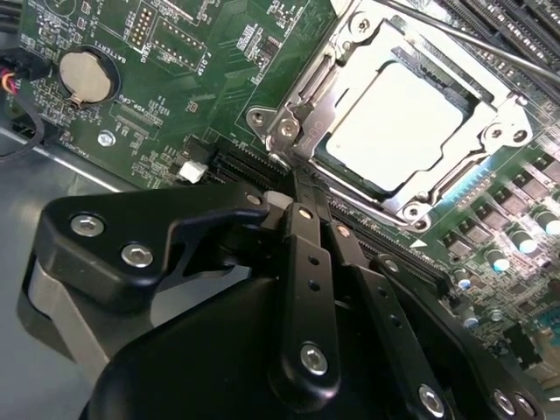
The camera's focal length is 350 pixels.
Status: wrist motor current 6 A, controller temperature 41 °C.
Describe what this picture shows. A black robotic gripper reaches over a green computer motherboard with a bright square processor in a metal socket frame.
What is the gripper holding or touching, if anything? Its fingertips are close together near the edge of the metal frame, but it isn't clear whether they are holding anything.
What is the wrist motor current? 6 A
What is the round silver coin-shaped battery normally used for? Keeping the clock and settings powered
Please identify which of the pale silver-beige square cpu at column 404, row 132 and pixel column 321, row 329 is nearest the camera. Pixel column 321, row 329.
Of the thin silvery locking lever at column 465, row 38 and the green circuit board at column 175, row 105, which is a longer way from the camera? The green circuit board.
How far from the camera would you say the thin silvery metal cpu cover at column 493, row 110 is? ~13.2 centimetres.
